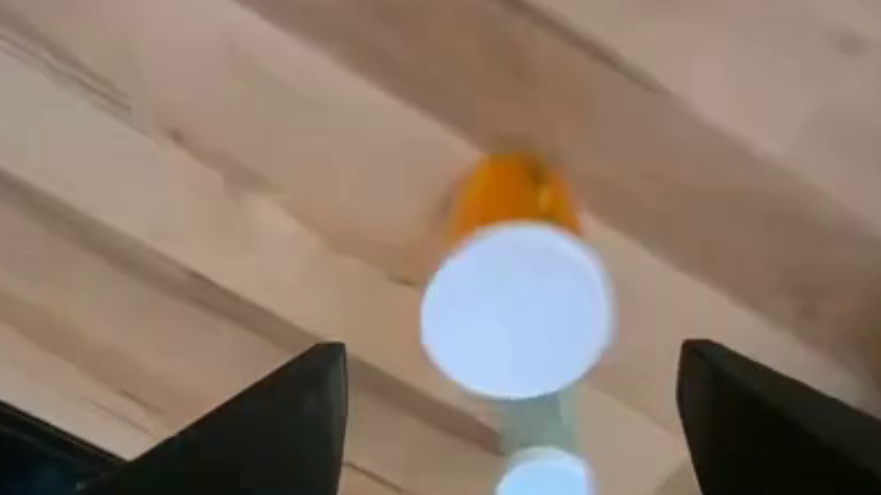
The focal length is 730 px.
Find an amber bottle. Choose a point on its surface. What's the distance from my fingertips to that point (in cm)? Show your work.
Where the fingertips would meet: pixel (526, 367), depth: about 10.9 cm
Amber bottle: pixel (516, 299), depth: about 17.2 cm
Forward = object depth - fingertip depth = 17.2 - 10.9 = 6.3 cm
Right of the fingertips: about 0.4 cm
Down from the fingertips: about -0.5 cm
Total distance = sqrt(forward^2 + right^2 + down^2) = sqrt(6.3^2 + 0.4^2 + (-0.5)^2) = 6.3 cm
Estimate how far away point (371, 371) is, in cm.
27.0
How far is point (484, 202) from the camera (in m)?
0.200
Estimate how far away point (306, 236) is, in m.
0.247
